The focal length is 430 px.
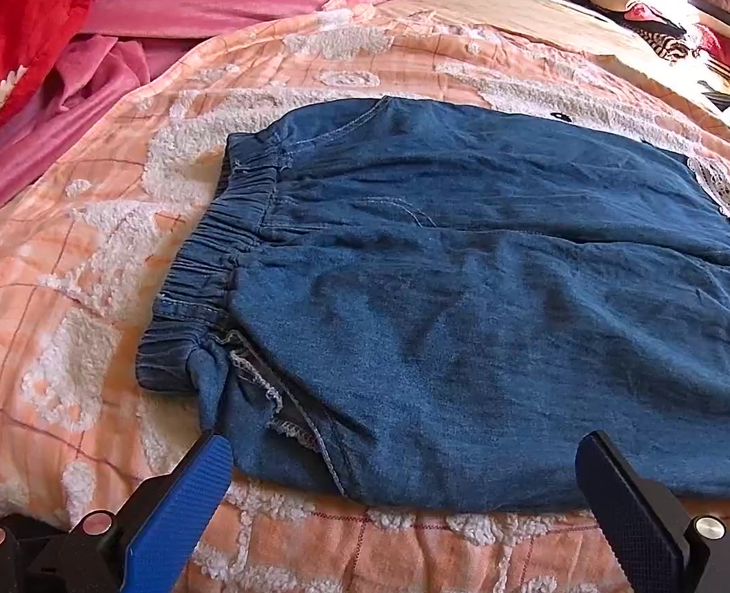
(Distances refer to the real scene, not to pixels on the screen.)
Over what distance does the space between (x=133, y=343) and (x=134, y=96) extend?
1.067 feet

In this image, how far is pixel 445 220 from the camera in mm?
251

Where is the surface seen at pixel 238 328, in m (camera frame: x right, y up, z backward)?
(-0.054, -0.013, -0.176)

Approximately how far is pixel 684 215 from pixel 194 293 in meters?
0.39

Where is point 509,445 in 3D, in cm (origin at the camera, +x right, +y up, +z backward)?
(6.1, -6.2, -16.4)

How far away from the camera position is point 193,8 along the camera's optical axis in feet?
1.47

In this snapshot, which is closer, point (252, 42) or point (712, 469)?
point (712, 469)

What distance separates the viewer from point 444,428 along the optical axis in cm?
16.6

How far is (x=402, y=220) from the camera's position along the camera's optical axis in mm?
251

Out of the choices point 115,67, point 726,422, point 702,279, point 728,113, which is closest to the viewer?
point 726,422

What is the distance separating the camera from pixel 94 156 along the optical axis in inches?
12.28

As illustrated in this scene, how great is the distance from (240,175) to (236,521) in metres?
0.21

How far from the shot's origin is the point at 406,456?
0.508 ft

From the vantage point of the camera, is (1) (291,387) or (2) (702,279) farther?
(2) (702,279)

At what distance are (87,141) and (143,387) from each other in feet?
0.96

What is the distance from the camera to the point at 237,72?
0.44 metres

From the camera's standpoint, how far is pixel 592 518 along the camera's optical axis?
0.15 m

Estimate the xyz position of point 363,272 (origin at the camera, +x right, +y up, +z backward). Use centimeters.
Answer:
(-0.1, 1.2, -21.3)

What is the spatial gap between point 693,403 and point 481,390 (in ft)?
0.40

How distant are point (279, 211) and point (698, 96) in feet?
3.32

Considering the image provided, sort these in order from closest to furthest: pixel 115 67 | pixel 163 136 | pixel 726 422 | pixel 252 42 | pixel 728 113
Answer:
pixel 726 422 → pixel 163 136 → pixel 115 67 → pixel 252 42 → pixel 728 113

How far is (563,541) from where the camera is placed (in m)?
0.15

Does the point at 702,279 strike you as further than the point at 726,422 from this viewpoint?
Yes
